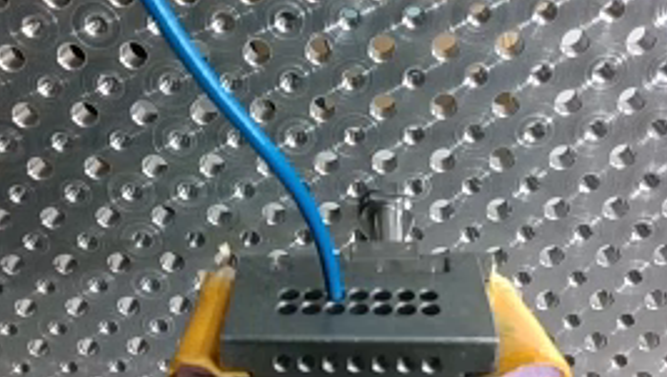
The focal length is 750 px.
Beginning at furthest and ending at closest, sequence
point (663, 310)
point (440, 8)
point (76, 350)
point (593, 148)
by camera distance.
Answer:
1. point (76, 350)
2. point (663, 310)
3. point (593, 148)
4. point (440, 8)

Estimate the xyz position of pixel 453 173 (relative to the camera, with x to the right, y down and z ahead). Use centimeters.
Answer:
(4.2, -0.5, 26.1)

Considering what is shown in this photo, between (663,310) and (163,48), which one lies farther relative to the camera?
(663,310)

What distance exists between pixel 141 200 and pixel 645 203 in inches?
7.05

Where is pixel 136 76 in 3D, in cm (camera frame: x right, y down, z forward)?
(-6.5, -3.7, 24.9)

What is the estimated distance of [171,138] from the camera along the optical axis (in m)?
0.259

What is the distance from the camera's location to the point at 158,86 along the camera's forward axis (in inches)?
9.86

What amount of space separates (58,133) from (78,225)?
1.46 inches

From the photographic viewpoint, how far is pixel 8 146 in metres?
0.265

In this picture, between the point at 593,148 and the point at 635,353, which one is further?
the point at 635,353

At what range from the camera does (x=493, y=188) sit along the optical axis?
0.862 ft

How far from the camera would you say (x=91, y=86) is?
0.251m

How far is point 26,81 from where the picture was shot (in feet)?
0.825

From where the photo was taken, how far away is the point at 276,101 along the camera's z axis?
25.1 centimetres

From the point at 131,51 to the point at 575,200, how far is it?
0.160m

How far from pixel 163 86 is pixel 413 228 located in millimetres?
101

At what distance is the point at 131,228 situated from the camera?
27.7 centimetres

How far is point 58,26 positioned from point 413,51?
11.3 cm

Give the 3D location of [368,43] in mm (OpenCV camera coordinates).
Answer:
(11, -46, 240)

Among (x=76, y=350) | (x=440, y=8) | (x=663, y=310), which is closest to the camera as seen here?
(x=440, y=8)

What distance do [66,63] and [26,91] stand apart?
0.059 ft

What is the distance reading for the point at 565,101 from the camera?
0.247 metres
